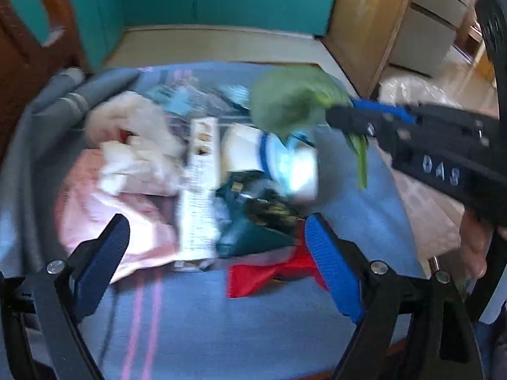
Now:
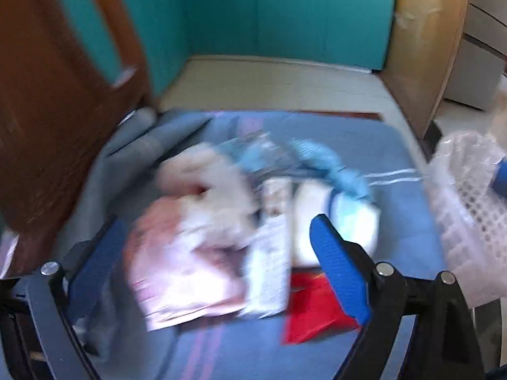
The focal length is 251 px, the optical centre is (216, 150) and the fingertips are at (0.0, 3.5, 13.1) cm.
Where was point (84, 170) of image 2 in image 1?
[11, 127]
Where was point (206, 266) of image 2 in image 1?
[136, 216]
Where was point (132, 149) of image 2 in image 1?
[60, 106]
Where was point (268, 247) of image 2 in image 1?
[195, 187]
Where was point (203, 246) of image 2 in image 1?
[129, 192]
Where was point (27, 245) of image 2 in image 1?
out of view
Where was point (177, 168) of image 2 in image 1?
[101, 115]
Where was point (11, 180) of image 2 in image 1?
out of view
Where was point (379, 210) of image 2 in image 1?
[316, 150]
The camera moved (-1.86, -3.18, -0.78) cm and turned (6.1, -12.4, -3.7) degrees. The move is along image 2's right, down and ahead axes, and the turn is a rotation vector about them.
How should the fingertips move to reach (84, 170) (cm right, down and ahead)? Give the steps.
Match in image 1: (11, 127)
Lens distortion: too large to triangulate
Depth ~ 23.7 cm
Right of the camera ~ -13.9 cm
Down from the camera ~ 2.1 cm
From the fingertips = (right, down, depth) - fingertips = (-13.9, 2.1, 23.7) - (0.0, 3.5, 13.1) = (-13.9, -1.4, 10.6) cm
Between the fingers? no
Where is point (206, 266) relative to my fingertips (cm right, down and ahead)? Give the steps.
Match in image 1: (136, 216)
Lens distortion: too large to triangulate
Depth ~ 19.5 cm
Right of the camera ~ -0.8 cm
Down from the camera ~ 9.9 cm
From the fingertips = (right, down, depth) - fingertips = (-0.8, 9.9, 19.5) - (0.0, 3.5, 13.1) = (-0.8, 6.4, 6.4) cm
Between the fingers? no
